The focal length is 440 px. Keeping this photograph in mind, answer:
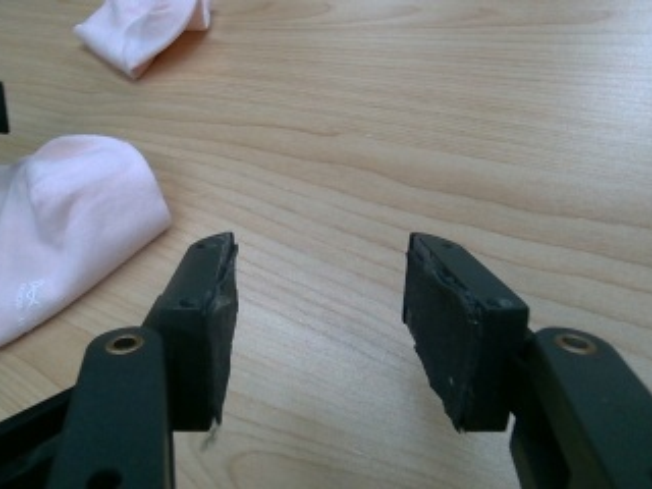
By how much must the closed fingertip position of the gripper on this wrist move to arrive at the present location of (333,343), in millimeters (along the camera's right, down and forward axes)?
(3, 24, 26)

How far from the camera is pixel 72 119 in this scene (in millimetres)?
242

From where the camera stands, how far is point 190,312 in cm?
7.0

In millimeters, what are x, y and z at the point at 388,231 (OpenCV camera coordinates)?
(21, -5, 159)

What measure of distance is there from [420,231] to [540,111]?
0.071 m

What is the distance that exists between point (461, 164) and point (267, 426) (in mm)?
114

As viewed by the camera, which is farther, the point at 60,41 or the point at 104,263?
the point at 60,41

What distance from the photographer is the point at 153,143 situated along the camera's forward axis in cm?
21.3

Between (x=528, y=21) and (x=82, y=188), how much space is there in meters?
0.206

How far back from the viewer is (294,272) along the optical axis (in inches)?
6.14

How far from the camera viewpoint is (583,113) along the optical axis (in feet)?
0.565

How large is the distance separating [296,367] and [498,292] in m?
0.080

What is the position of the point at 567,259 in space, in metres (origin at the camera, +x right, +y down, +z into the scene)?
(0.073, 0.005, 0.141)

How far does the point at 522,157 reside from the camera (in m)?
0.165

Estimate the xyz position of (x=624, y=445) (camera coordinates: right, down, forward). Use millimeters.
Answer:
(32, 22, 51)

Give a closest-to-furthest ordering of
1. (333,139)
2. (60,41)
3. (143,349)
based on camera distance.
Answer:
(143,349) → (333,139) → (60,41)

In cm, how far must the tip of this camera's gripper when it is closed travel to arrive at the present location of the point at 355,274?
4.0

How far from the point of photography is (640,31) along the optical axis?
0.624ft

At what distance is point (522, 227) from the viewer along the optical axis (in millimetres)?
150

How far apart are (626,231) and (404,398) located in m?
0.085

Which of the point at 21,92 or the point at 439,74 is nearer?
the point at 439,74

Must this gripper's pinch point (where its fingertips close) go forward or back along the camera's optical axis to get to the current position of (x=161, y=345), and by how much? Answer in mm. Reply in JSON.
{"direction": "back", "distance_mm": 45}

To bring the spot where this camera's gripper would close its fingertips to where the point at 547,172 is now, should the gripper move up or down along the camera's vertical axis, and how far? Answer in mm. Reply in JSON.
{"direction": "up", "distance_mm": 31}

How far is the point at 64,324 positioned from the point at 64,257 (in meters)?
0.026

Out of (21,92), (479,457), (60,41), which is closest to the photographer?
(479,457)

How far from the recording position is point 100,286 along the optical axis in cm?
16.9

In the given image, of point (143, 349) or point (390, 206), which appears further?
point (390, 206)
